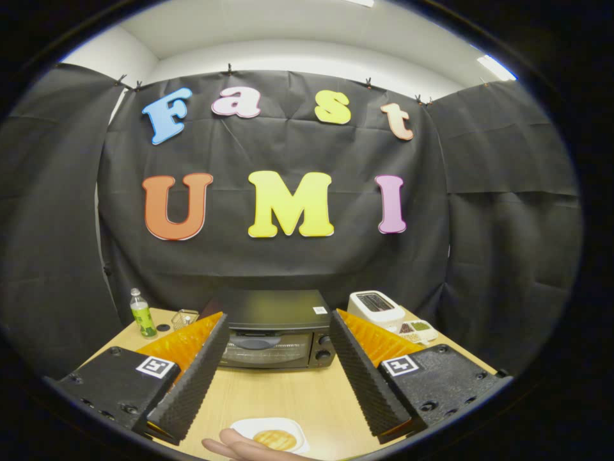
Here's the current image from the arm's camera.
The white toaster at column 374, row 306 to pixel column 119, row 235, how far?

roughly 1005 mm

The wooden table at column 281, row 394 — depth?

Maybe 332 mm.

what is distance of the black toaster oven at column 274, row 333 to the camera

Around 378 mm.

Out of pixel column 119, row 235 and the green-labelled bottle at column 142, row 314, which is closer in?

Going with the green-labelled bottle at column 142, row 314.

